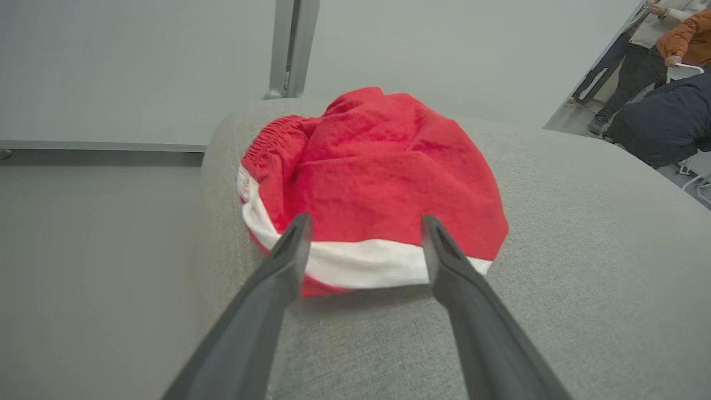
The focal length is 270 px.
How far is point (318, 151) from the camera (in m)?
0.186
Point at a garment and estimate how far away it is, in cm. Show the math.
Pixel: (371, 165)
Endpoints: (243, 213), (489, 169)
Apparent span = √((489 - 243)² + (213 - 169)²) = 250 px
Actual span ≈ 17.0 cm
Depth = focal length × actual span / apparent span = 270 × 17.0 / 250 = 18.4 cm
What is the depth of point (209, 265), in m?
0.237
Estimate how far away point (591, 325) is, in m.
0.198
